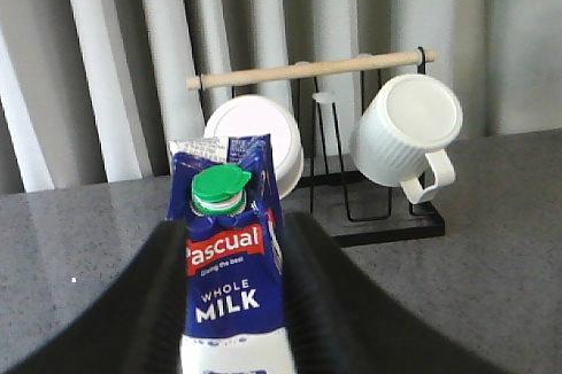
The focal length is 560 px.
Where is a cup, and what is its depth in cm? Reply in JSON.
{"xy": [413, 118], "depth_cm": 48.5}
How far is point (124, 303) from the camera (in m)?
0.078
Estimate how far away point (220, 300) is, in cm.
30.8
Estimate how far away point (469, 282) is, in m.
0.494
